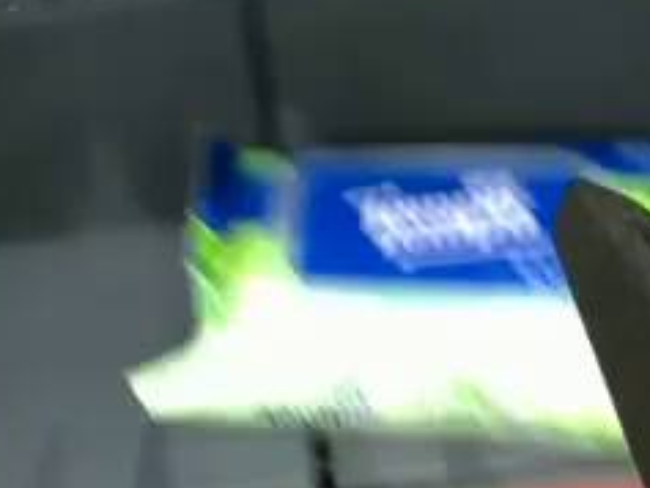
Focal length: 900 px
(1) Of the two, the spot at pixel (514,75) and the spot at pixel (415,415), which one is farther back? Answer in a sentence.
Solution: Between the spot at pixel (514,75) and the spot at pixel (415,415), the greater distance from the camera belongs to the spot at pixel (514,75).
(2) Give the depth of the green wipes pack located at (456,283) relative to the camera. (Unit: mm) Answer in a sentence.
Solution: The distance from the camera to the green wipes pack located at (456,283) is 292 millimetres.
(3) whether the spot at pixel (467,366) is farther from the viewer than the spot at pixel (111,253)
(Y/N)
Solution: N
(4) Give the depth of the spot at pixel (451,453) relative to the camera. (Unit: mm) Answer in a sentence.
Solution: In this image, the depth of the spot at pixel (451,453) is roughly 325 millimetres.
